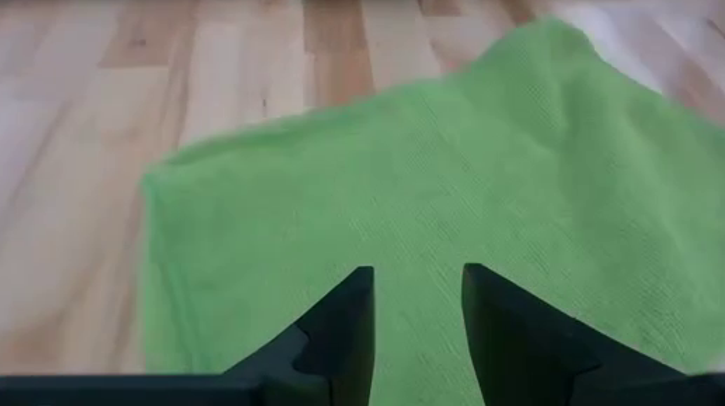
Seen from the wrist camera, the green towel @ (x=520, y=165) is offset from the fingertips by 66 millimetres right.
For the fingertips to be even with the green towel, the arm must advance 134 millimetres.
